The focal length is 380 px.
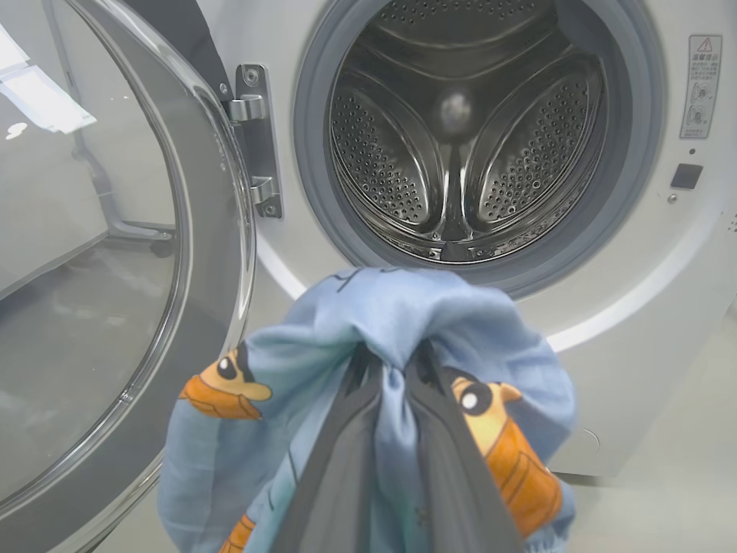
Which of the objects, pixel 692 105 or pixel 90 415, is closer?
pixel 90 415

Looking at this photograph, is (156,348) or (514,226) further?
(514,226)

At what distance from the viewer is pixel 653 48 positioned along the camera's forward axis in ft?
0.895

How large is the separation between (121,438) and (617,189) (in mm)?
425

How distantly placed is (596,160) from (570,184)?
3.2cm

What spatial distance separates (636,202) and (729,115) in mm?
96

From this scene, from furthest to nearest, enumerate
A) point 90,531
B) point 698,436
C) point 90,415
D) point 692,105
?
point 698,436 → point 692,105 → point 90,415 → point 90,531

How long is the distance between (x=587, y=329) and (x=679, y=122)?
21.5 cm

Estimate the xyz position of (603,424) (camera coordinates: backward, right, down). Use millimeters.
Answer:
(-464, 295, 186)

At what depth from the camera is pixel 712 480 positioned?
0.552 metres

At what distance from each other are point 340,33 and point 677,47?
0.872ft

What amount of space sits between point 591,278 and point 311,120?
320mm

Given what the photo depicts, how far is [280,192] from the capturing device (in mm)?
389

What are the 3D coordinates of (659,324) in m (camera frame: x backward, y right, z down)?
(-0.379, 0.302, 0.050)

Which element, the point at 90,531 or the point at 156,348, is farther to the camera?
the point at 156,348

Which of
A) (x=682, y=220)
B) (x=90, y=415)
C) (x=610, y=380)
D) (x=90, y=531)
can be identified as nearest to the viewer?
(x=90, y=531)

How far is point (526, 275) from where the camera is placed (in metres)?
0.391

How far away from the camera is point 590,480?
1.809 ft

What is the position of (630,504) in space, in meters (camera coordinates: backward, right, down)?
(-0.523, 0.375, 0.327)

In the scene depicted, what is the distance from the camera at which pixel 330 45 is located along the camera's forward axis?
31.2 centimetres

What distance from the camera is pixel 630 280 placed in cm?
37.3

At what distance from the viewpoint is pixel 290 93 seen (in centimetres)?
33.8

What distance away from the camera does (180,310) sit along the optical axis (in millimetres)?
268
